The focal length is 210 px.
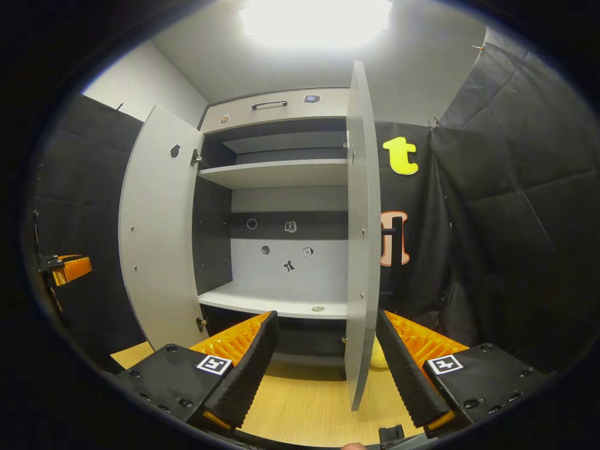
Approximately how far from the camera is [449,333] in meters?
0.713

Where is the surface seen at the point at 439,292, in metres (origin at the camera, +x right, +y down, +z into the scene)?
(0.779, 0.441, 0.871)

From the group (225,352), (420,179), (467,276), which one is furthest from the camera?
(420,179)

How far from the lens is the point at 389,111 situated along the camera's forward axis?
0.982m

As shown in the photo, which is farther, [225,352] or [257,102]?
[257,102]

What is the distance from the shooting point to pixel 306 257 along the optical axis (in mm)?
791

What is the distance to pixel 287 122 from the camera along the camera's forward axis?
53.0 cm

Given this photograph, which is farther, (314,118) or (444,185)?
(444,185)

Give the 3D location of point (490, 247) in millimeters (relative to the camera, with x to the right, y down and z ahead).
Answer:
(733, 95, 511)

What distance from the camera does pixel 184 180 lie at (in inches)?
20.44

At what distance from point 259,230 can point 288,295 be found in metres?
0.322

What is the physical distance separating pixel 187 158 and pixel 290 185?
16.85 inches

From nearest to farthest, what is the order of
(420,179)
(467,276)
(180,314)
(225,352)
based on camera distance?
(225,352) < (180,314) < (467,276) < (420,179)

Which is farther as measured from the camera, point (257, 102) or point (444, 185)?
point (444, 185)

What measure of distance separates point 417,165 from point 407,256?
23.59 inches

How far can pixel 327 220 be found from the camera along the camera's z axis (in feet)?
2.571

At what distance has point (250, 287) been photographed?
77.8 centimetres

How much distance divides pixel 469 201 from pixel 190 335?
1.229 metres

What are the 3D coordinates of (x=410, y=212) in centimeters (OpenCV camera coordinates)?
(59.3, -7.9, 96.2)

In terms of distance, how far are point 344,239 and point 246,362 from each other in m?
0.724

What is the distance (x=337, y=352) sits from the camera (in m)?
0.569

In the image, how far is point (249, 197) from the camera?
0.835 metres

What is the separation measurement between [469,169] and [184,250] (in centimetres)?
114.3
